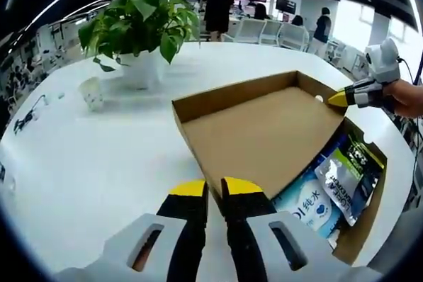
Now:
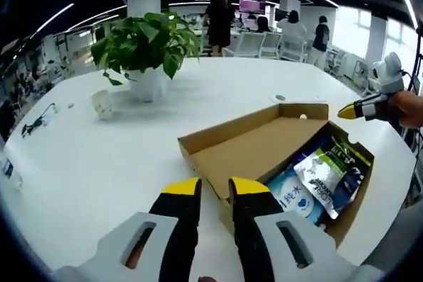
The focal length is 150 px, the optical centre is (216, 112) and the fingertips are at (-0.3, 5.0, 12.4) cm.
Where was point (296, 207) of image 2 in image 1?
[315, 214]
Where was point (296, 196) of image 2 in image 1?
[315, 202]
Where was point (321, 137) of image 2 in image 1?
[339, 136]
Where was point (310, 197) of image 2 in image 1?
[329, 202]
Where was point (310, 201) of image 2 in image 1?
[328, 207]
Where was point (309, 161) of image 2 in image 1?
[329, 163]
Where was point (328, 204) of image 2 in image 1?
[347, 210]
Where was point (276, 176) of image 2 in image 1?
[295, 180]
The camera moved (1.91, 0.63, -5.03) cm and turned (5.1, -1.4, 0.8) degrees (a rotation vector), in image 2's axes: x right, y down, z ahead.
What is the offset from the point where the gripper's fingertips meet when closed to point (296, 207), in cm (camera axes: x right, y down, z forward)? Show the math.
Same point in image 1: (315, 214)
Lens distortion: too large to triangulate
Depth by eye ≈ 17.1 cm
Right of the camera ≈ 12.2 cm
Down from the camera ≈ 14.4 cm
Offset = (right, down, depth) - fingertips = (12.2, 14.4, 17.1) - (-0.3, 5.0, 12.4) = (12.5, 9.4, 4.7) cm
Between the fingers? no
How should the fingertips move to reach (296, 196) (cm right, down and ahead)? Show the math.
Same point in image 1: (315, 202)
Lens distortion: too large to triangulate
Depth by eye ≈ 18.4 cm
Right of the camera ≈ 12.5 cm
Down from the camera ≈ 13.1 cm
Offset = (right, down, depth) - fingertips = (12.5, 13.1, 18.4) - (-0.3, 5.0, 12.4) = (12.8, 8.1, 6.0) cm
Between the fingers? no
